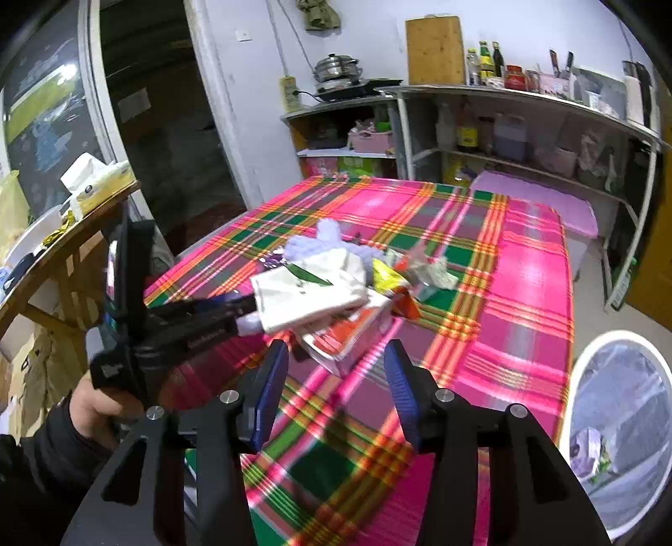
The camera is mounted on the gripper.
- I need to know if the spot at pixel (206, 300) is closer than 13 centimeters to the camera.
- No.
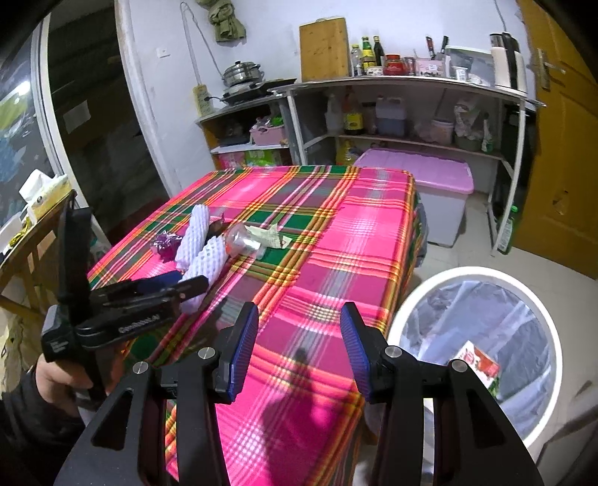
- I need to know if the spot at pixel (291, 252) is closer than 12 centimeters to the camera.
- No.
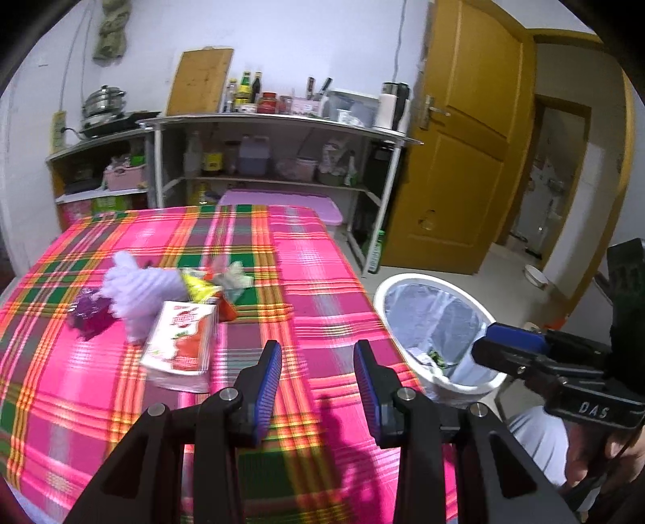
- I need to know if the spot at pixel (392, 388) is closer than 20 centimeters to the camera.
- Yes.
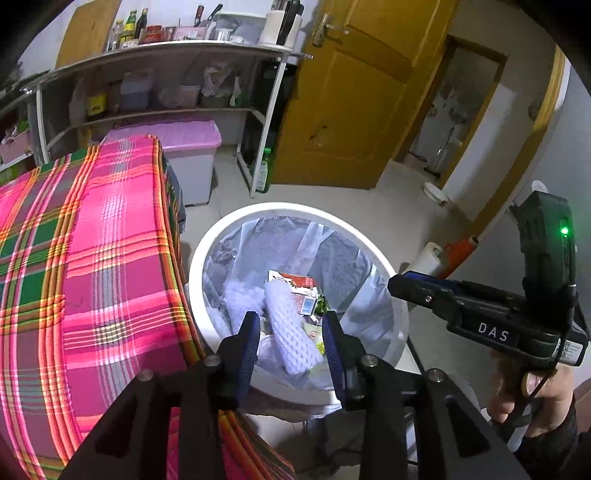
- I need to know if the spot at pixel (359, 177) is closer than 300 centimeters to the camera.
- Yes.
